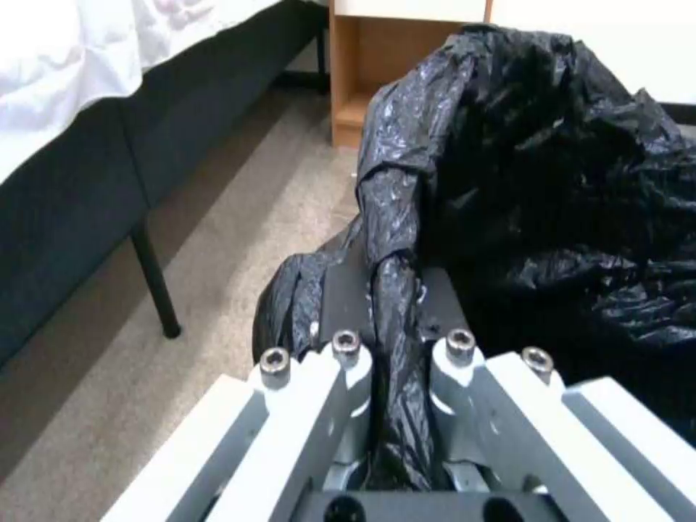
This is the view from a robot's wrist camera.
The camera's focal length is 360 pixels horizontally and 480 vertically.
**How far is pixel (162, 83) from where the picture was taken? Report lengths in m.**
0.48 m

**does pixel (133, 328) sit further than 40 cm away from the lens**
yes

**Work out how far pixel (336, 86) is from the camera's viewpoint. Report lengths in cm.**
99 cm

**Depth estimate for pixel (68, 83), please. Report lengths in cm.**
31 cm

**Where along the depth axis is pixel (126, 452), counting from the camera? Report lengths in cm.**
49 cm

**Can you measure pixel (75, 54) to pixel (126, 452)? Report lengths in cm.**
39 cm

